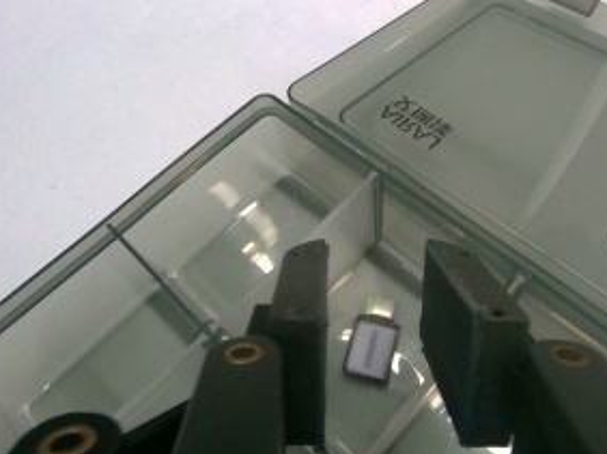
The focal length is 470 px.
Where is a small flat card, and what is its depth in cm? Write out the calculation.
Position in the image: (373, 351)
Edge pixels: (364, 378), (380, 315)
Apparent size = sqrt((380 - 364)^2 + (378 - 315)^2) = 65 px
Actual size ≈ 2.0 cm
Distance = focal length * actual size / apparent size = 470 * 2.0 / 65 = 14.5 cm
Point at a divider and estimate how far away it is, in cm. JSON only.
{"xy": [351, 227], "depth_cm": 14.3}
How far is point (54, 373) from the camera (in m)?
0.156
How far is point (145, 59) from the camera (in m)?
0.225
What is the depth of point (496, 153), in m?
0.179
